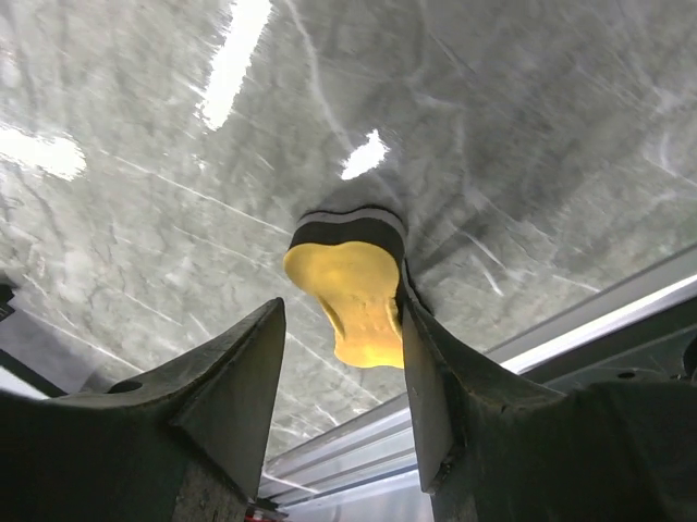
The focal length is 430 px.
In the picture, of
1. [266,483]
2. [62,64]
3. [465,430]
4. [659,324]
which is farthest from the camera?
[266,483]

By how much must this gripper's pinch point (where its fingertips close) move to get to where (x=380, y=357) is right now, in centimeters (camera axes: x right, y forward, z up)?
(1.4, 1.5, -1.9)

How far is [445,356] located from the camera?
0.309ft

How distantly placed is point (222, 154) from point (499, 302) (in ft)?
0.366

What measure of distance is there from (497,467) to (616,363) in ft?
0.455

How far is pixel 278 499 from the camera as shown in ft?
1.557

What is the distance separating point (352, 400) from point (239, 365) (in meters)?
0.168

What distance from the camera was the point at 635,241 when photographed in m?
0.130

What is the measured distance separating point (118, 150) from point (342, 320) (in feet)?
0.301

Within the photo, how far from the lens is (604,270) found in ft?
0.463

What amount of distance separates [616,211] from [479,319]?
0.067m

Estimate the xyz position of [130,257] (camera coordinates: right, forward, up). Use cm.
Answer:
(-9.5, 17.7, 0.1)

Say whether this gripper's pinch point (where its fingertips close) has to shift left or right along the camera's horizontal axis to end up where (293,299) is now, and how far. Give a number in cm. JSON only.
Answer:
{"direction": "left", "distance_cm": 2.2}

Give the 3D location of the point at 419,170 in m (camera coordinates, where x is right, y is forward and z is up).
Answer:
(0.018, 0.123, 0.026)

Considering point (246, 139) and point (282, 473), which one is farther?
point (282, 473)

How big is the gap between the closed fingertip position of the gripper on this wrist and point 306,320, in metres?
0.047

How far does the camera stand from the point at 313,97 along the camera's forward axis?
0.112 metres

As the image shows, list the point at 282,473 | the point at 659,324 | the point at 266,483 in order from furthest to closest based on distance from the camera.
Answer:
1. the point at 266,483
2. the point at 282,473
3. the point at 659,324

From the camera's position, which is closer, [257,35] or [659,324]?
[257,35]

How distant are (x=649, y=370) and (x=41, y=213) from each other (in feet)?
0.802

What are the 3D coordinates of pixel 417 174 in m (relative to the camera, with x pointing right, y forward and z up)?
(0.018, 0.125, 0.025)

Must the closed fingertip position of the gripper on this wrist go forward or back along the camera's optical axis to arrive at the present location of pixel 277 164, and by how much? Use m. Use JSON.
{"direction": "back", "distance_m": 0.020}

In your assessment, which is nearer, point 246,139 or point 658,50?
point 658,50

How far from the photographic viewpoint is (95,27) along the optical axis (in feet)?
0.349

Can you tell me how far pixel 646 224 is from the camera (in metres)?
0.125

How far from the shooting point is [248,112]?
11.8 centimetres

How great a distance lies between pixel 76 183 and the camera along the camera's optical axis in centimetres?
14.9
